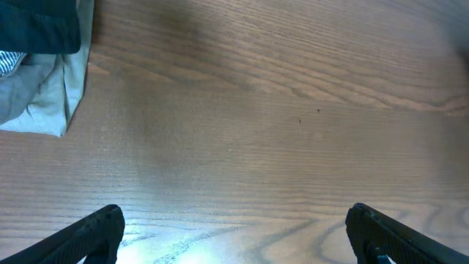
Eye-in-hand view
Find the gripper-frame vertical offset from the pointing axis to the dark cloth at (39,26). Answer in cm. 7 centimetres up
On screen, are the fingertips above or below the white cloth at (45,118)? Below
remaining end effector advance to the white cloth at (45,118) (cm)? 14 centimetres
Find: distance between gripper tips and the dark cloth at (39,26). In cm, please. 21 centimetres
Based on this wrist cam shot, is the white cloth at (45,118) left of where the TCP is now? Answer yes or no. Yes
